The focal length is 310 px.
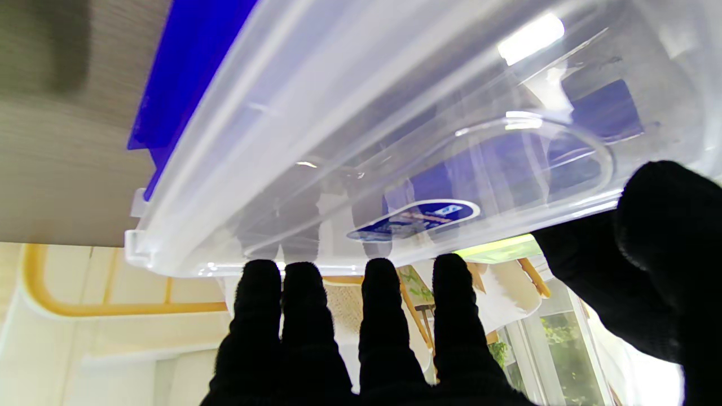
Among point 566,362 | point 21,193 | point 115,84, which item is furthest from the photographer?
point 566,362

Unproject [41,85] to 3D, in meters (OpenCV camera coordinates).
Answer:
(-0.129, -0.045, 0.119)

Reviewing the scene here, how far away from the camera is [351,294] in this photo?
516 mm

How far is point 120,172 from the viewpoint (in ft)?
0.601

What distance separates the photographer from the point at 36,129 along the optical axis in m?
0.141

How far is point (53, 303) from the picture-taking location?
0.270 metres

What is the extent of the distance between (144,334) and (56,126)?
9.82 inches

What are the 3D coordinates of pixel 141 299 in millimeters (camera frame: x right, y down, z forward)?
(-231, 102, 312)

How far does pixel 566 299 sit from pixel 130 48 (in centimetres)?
101.5

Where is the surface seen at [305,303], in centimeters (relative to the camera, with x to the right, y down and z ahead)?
(-2.2, 3.7, 11.0)

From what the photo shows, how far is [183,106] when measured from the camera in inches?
4.61

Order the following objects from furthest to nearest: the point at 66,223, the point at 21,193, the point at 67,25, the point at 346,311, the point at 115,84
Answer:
1. the point at 346,311
2. the point at 66,223
3. the point at 21,193
4. the point at 115,84
5. the point at 67,25

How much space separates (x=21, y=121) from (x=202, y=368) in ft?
0.951

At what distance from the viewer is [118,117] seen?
0.461ft

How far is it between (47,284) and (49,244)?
0.036 m

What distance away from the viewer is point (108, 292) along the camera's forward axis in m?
0.296

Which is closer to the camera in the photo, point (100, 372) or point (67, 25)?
point (67, 25)

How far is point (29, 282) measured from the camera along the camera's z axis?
0.264 m

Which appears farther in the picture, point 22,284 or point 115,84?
point 22,284

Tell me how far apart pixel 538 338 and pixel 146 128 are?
971 millimetres

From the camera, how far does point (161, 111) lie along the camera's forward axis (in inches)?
4.54
